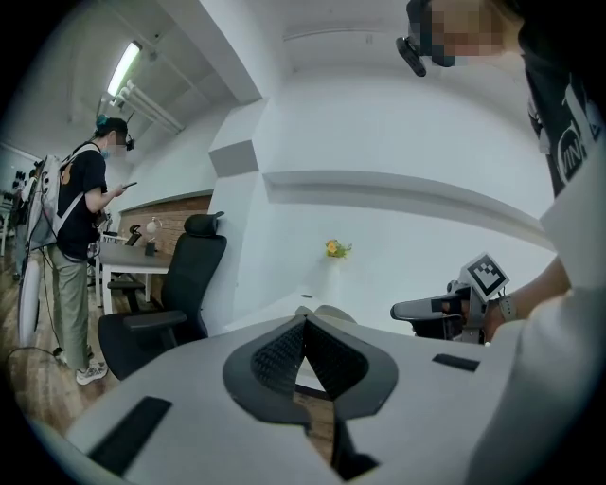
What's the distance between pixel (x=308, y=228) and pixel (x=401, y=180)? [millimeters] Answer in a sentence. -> The estimated distance from pixel (x=401, y=180) to pixel (x=308, y=228) is 653mm.
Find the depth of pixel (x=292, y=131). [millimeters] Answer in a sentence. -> From where the picture was taken, pixel (x=292, y=131) is about 904mm away.
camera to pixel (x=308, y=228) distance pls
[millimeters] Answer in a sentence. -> The camera sees pixel (x=308, y=228) at a depth of 922mm.
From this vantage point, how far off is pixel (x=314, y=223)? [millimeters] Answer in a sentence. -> The scene depth at pixel (x=314, y=223) is 916mm.
